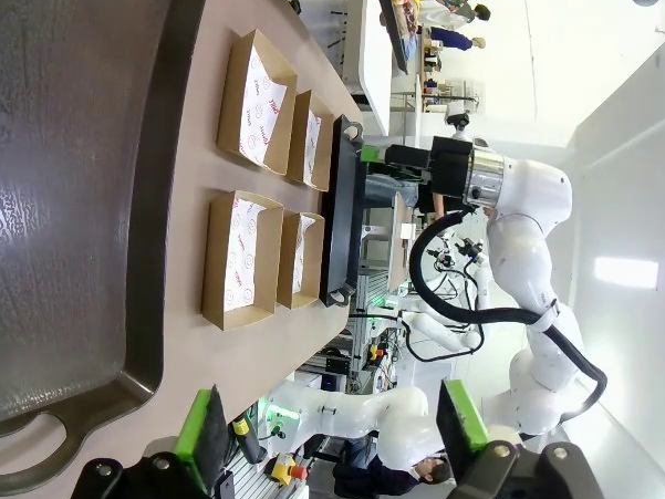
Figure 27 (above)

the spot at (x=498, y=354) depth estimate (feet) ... 11.9
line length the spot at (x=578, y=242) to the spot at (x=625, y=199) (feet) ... 2.9
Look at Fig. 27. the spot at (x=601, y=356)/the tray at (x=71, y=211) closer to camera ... tray at (x=71, y=211)
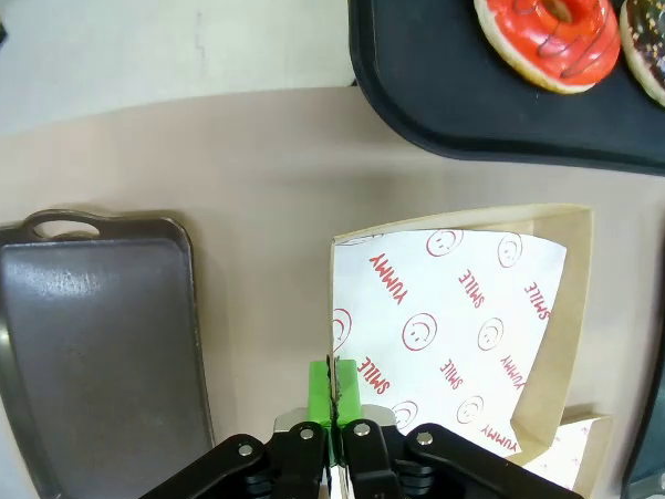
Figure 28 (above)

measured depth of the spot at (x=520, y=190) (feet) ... 1.1
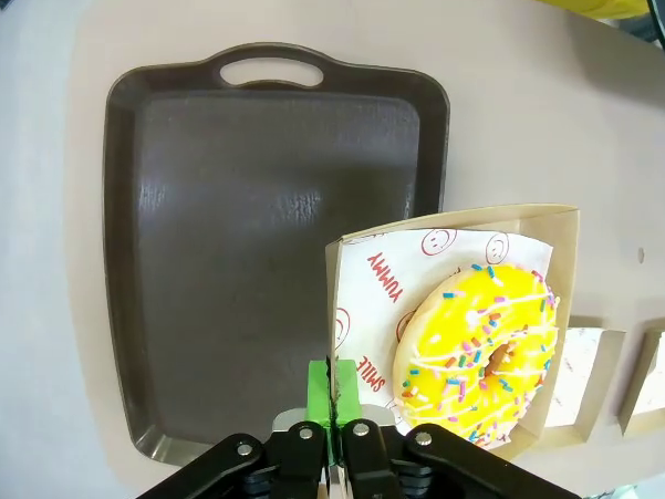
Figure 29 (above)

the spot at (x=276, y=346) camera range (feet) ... 1.2
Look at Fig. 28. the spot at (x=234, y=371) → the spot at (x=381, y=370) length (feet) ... 0.7
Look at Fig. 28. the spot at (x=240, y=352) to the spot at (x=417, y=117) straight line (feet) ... 0.8
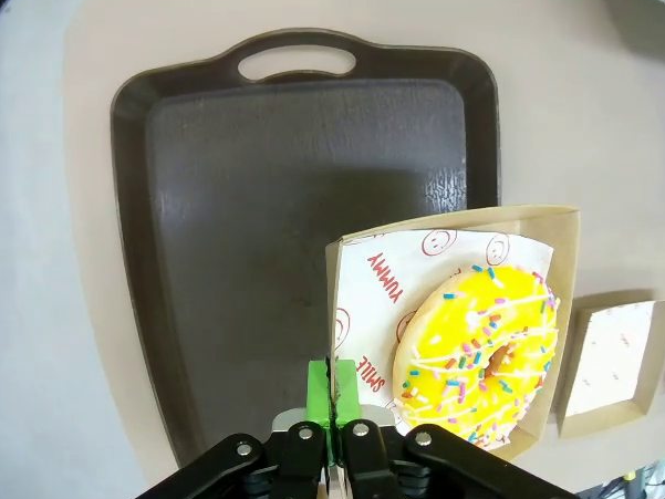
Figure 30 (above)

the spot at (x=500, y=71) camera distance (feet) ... 0.9
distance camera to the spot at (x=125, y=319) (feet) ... 1.1
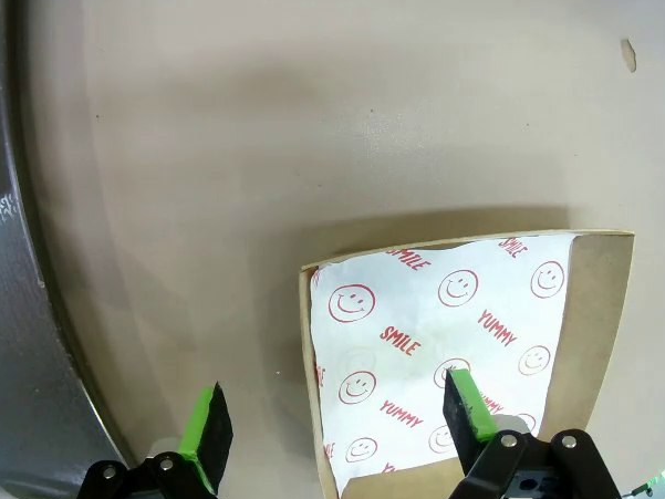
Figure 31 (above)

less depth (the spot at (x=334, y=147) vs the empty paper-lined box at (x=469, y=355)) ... spot at (x=334, y=147)
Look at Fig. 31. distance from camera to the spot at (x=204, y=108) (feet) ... 0.4
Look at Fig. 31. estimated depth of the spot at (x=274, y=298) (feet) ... 0.5
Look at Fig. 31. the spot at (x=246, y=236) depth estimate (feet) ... 0.5
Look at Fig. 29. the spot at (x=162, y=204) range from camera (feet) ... 1.1
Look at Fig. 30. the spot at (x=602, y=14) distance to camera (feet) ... 0.9
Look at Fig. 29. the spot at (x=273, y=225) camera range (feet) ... 1.1
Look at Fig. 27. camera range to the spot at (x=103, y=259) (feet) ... 0.8
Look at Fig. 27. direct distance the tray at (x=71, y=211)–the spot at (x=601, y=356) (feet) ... 11.9
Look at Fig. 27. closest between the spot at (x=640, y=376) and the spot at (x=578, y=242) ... spot at (x=640, y=376)
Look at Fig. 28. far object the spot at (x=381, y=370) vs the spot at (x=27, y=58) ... spot at (x=27, y=58)
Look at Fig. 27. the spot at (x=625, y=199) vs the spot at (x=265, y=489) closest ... spot at (x=265, y=489)
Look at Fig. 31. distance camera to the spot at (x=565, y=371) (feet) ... 0.6
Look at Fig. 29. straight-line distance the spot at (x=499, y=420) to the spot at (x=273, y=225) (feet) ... 0.8
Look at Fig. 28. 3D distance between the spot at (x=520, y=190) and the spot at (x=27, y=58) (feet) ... 1.8
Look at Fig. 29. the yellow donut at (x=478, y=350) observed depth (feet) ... 0.5
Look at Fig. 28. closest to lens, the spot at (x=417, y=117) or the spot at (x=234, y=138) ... spot at (x=417, y=117)
